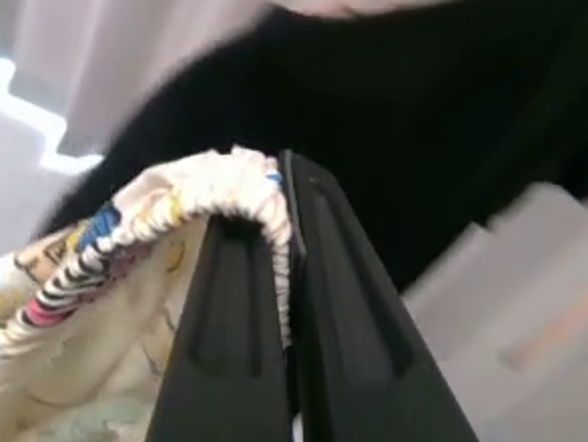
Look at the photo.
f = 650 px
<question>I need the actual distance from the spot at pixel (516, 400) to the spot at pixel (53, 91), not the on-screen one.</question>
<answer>Measured in 3D, the distance from the spot at pixel (516, 400) to the spot at pixel (53, 91) is 109.4 cm.</answer>
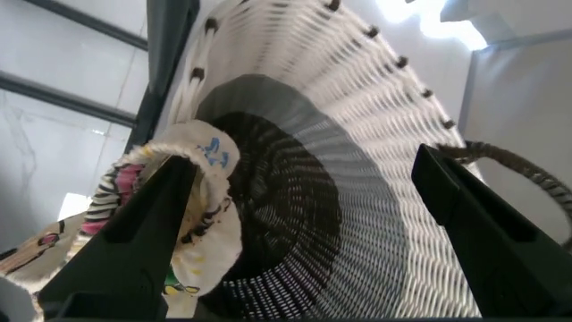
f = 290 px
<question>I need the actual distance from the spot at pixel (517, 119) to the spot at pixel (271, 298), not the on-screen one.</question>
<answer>Measured in 3D, the distance from the spot at pixel (517, 119) to the spot at pixel (271, 298) is 82.3 cm.</answer>
